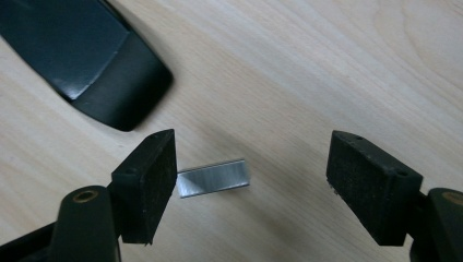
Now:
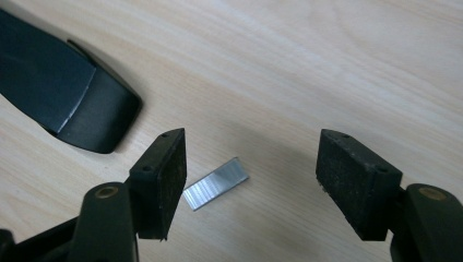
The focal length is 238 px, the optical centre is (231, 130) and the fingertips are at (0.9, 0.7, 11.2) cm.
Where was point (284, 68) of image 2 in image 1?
[337, 67]
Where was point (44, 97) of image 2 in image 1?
[62, 56]
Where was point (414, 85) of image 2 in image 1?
out of view
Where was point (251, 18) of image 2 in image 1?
[310, 6]
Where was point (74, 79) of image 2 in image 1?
[102, 40]
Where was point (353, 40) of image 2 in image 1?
[416, 50]
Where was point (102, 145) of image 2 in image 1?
[121, 121]
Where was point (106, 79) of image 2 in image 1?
[138, 46]
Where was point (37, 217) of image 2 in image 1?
[33, 190]
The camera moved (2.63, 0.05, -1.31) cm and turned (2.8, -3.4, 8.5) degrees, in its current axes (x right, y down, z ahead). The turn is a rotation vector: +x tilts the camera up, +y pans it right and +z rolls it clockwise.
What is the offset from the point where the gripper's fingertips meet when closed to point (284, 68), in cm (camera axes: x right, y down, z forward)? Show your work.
In image 1: (337, 67)
Lens distortion: small
Without the rotation = (337, 67) rotated by (-2.8, 3.4, -8.5) degrees = (343, 62)
Shift in x = 343 - 284 = 59 px
Pixels from centre = 343 - 231 = 112 px
Depth = (focal length × move right - pixels from centre × move ahead) / shift = (238 × 2.63 - 112 × (-1.31)) / 59 = (625.94 - (-146.72)) / 59 = 772.66 / 59 = 13.1 cm
Right of the camera = (x - centre x) × depth / focal length = (284 - 231) × 13.1 / 238 = 2.9 cm
Down from the camera = (y - centre y) × depth / focal length = (68 - 130) × 13.1 / 238 = -3.4 cm
Offset = (right, down, depth) - fingertips = (2.9, -3.4, 13.1) - (0.9, 0.7, 11.2) = (2.0, -4.1, 1.9) cm
Between the fingers? no
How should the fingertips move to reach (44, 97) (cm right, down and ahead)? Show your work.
In image 1: (62, 56)
Lens distortion: small
Without the rotation = (62, 56) rotated by (-2.8, 3.4, -8.5) degrees = (76, 95)
Shift in x = 76 - 44 = 32 px
Pixels from centre = 76 - 231 = -155 px
Depth = (focal length × move right - pixels from centre × move ahead) / shift = (238 × 2.63 - (-155) × (-1.31)) / 32 = (625.94 - 203.05) / 32 = 422.89 / 32 = 13.2 cm
Right of the camera = (x - centre x) × depth / focal length = (44 - 231) × 13.2 / 238 = -10.4 cm
Down from the camera = (y - centre y) × depth / focal length = (97 - 130) × 13.2 / 238 = -1.8 cm
Offset = (right, down, depth) - fingertips = (-10.4, -1.8, 13.2) - (0.9, 0.7, 11.2) = (-11.3, -2.5, 2.0) cm
Between the fingers? no
